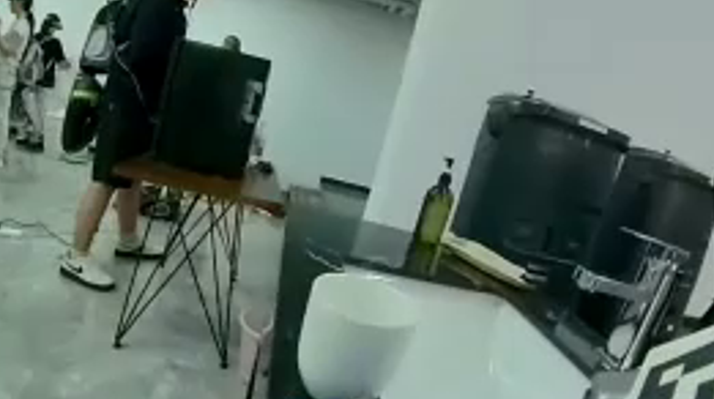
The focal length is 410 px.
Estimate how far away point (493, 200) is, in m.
1.58
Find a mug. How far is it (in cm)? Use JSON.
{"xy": [370, 329], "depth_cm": 26.7}
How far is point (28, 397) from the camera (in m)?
1.17
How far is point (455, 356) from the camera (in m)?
0.63
